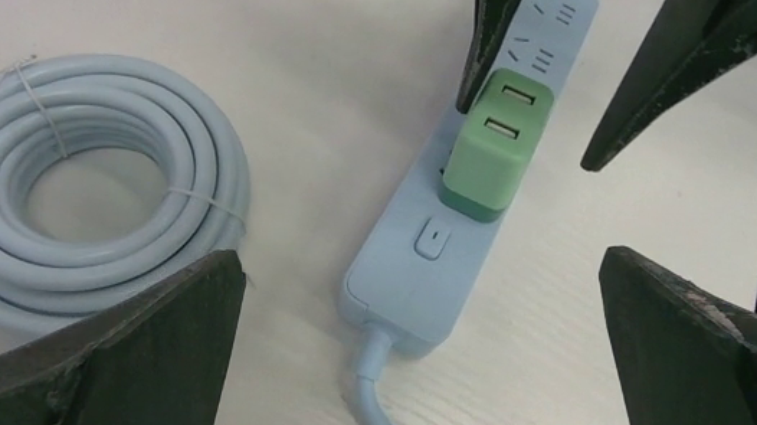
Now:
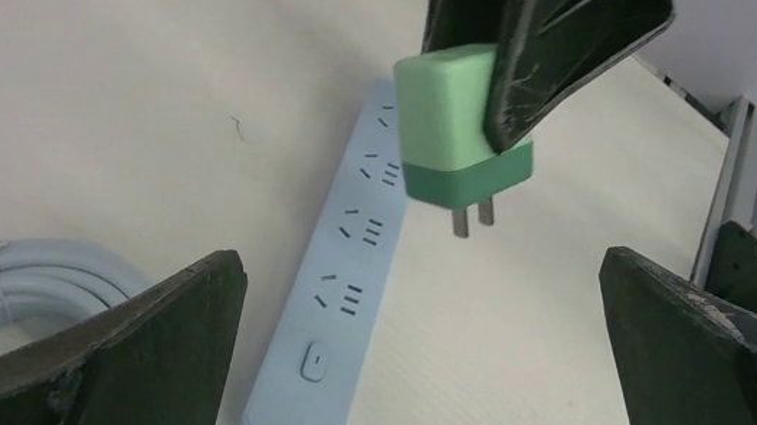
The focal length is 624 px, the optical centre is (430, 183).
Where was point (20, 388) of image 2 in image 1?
on the gripper
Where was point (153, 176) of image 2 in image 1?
[185, 15]
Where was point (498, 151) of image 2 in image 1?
moved
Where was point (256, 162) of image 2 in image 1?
out of view
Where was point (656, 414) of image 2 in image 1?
on the gripper
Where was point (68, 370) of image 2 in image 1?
on the gripper
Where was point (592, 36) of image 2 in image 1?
moved
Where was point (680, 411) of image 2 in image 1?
on the gripper
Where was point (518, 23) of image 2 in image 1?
out of view
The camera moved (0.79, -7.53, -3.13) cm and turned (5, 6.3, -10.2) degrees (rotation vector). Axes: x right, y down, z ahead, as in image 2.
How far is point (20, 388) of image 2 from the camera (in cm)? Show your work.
Match in image 1: it moves with the camera, so can't triangulate
Depth by eye ≈ 7.1 cm
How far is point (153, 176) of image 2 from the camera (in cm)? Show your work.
Match in image 1: (185, 15)
Lens distortion: small
With the camera's turn undone = (185, 15) rotated by (-5, -6.3, 10.2) degrees = (139, 18)
Parallax in y = 18 - 176 = -158 px
Pixels from centre = 18 - 183 = -165 px
Depth = (focal length * move down - pixels from centre * move ahead) / parallax = (624 * (-7.53) - (-165) * (-3.13)) / (-158) = (-4698.72 - 516.45) / (-158) = -5215.17 / (-158) = 33.0 cm
